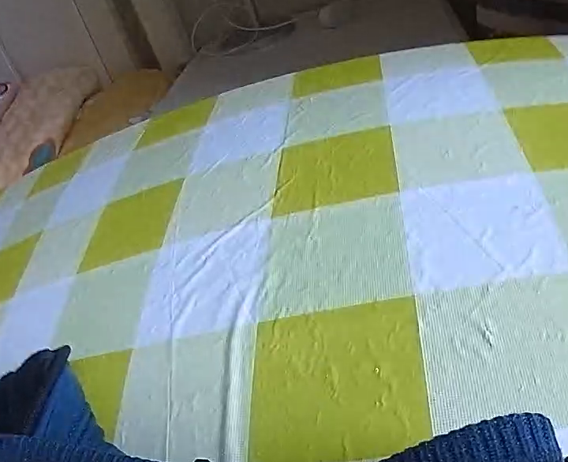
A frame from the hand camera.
Operator: What distance is pixel (491, 294) from the camera at?
Robot: 15.1 centimetres, roughly.
Operator: What distance is pixel (330, 161) from the camera at?
Robot: 23.5 centimetres, roughly.
Operator: What distance is pixel (160, 281) from the camera at?
Robot: 21.5 centimetres, roughly.
Operator: What distance is pixel (461, 236) from the camera at?
Robot: 17.5 centimetres, roughly.
